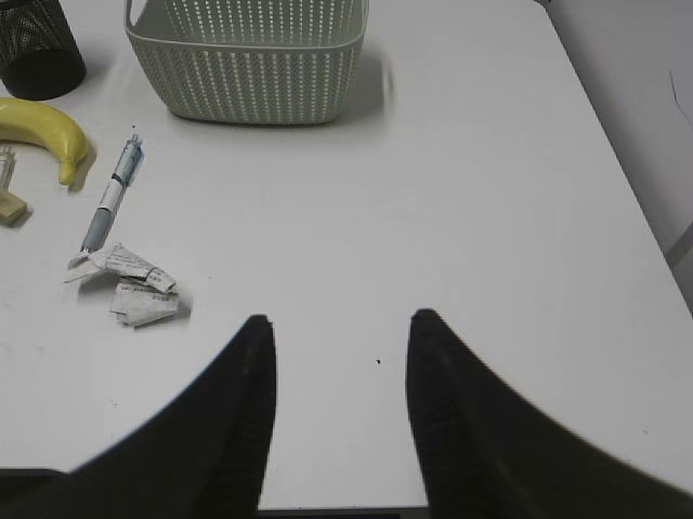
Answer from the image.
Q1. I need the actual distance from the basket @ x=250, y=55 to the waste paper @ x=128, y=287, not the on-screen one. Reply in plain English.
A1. Best guess: 20.5 centimetres.

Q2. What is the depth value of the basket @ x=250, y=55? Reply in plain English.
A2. I'd say 43.1 centimetres.

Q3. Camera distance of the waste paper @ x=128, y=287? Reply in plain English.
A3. Estimated at 37.2 centimetres.

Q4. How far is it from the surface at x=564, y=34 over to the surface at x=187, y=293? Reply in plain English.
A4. Just about 50.1 centimetres.

